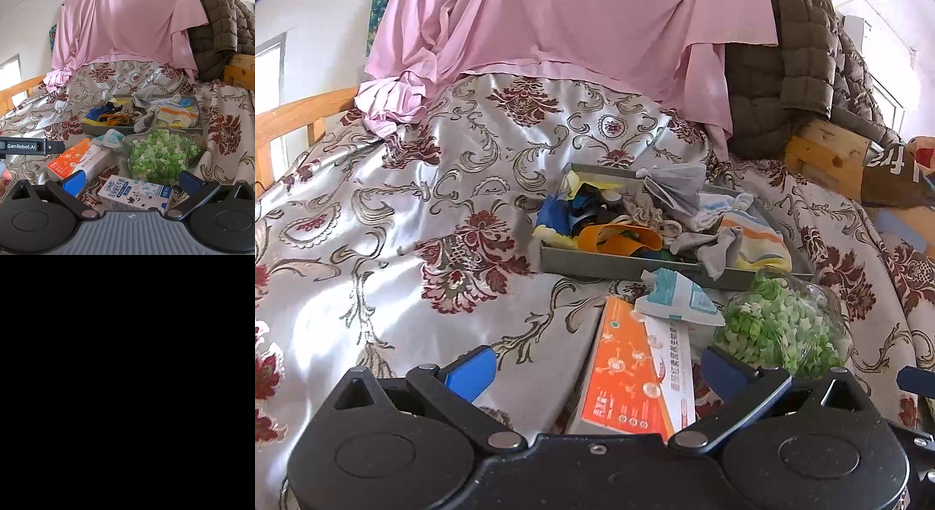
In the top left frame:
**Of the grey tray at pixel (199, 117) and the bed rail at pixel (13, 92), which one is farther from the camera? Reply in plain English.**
The bed rail sits farther back.

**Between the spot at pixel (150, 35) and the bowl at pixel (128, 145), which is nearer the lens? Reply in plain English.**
The bowl at pixel (128, 145), it seems.

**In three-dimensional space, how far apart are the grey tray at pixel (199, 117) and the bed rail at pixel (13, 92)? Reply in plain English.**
I'd say 84.9 centimetres.

